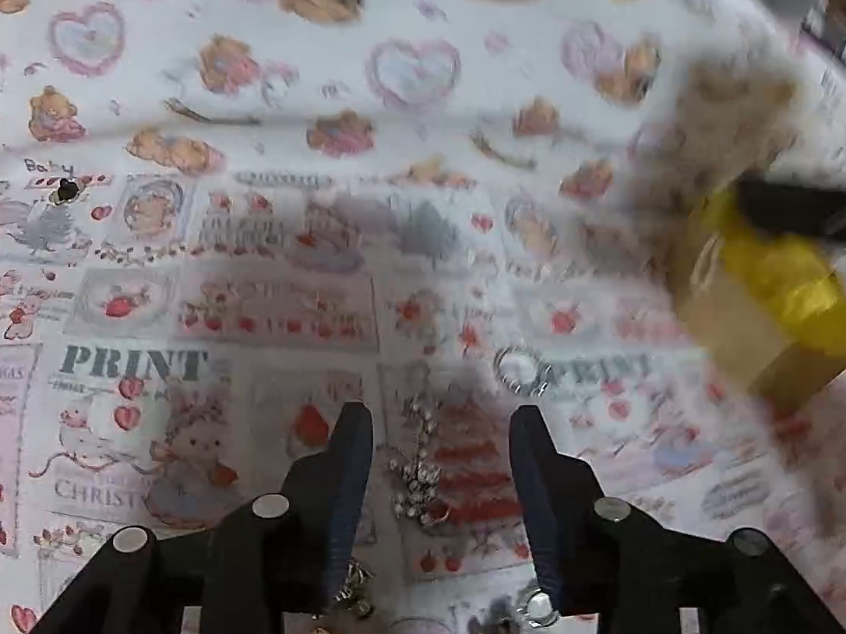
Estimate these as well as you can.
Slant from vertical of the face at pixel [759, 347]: 1 deg
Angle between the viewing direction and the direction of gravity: 38 deg
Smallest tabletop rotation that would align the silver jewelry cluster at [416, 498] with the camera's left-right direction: 84 deg
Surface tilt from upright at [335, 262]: 90 deg
